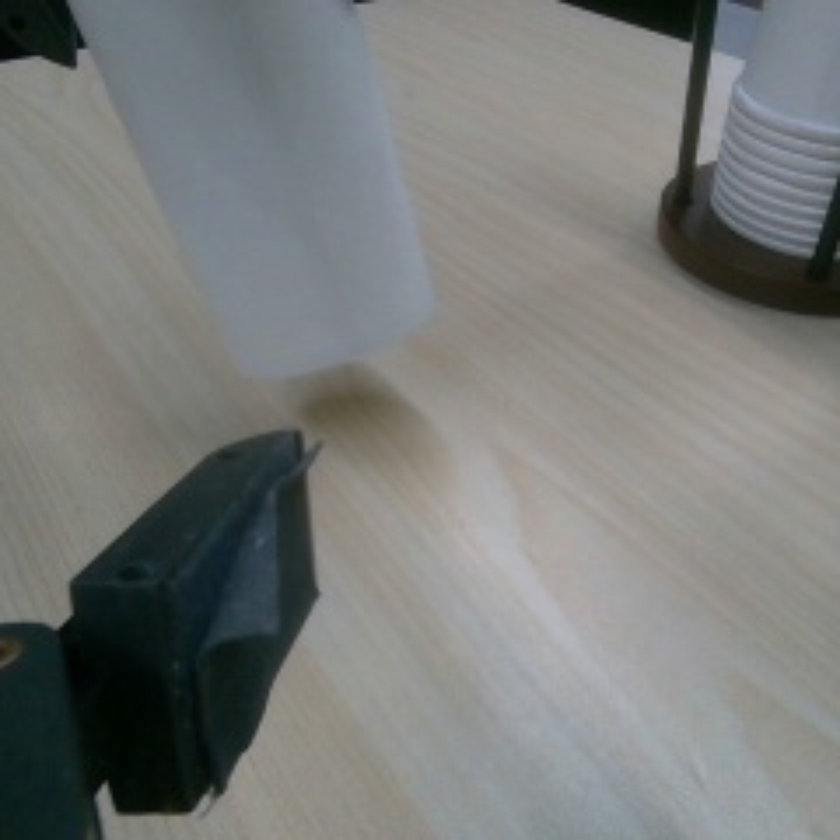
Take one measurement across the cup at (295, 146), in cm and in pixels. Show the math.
Actual size ≈ 5.2 cm
Endpoints: (159, 205), (384, 108)
Size in the image = √((384 - 159)² + (205 - 108)²) = 245 px
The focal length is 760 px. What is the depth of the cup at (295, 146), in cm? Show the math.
Depth = focal length × actual size / size in the image = 760 × 5.2 / 245 = 16.1 cm
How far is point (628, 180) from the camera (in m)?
0.333
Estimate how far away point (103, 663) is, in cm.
6.4
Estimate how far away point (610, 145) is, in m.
0.364
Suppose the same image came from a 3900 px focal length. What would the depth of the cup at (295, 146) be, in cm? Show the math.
Depth = focal length × actual size / size in the image = 3900 × 5.2 / 245 = 82.8 cm
